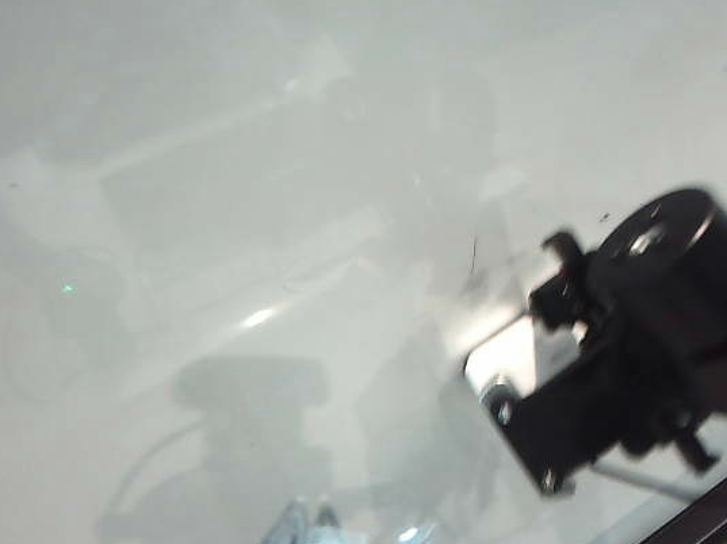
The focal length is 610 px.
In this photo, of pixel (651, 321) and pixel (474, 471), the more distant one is pixel (474, 471).
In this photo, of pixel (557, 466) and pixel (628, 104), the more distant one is pixel (628, 104).
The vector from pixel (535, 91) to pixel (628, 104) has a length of 3 inches.
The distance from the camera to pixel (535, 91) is 15 inches.
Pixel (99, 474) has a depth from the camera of 13 inches.
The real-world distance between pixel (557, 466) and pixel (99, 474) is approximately 10 inches.
